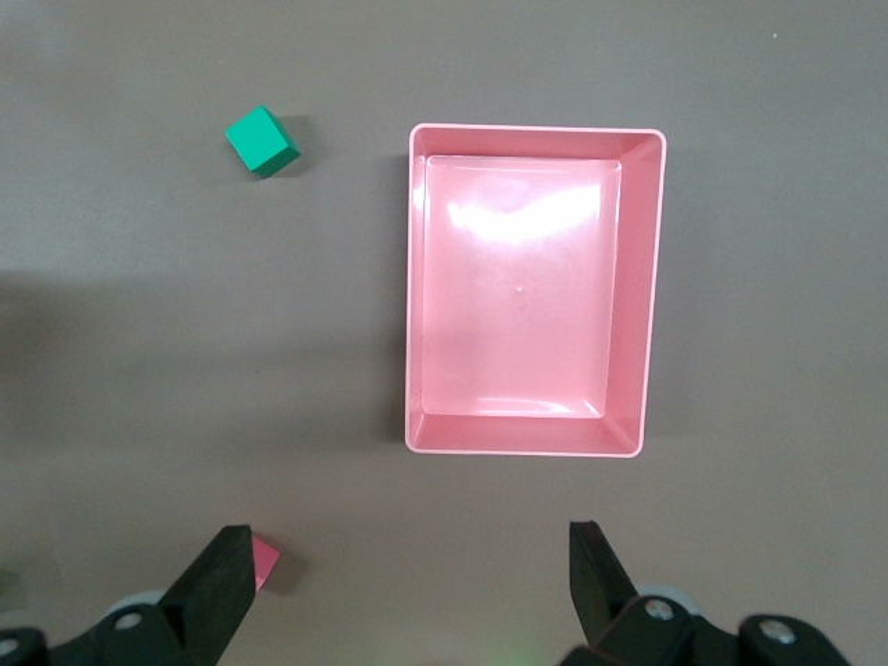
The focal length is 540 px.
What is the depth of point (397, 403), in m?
0.645
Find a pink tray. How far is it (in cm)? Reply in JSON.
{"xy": [534, 221], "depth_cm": 60.8}
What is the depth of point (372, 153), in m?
0.598
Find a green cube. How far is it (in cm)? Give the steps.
Position in the image: (260, 139)
Edge pixels: (241, 157), (283, 128)
Size in the image = √((283 - 241)² + (157 - 128)²) = 51 px
Physical size ≈ 5.3 cm
Depth = focal length · physical size / size in the image = 540 · 5.3 / 51 = 56.1 cm
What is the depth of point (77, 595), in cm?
69.1
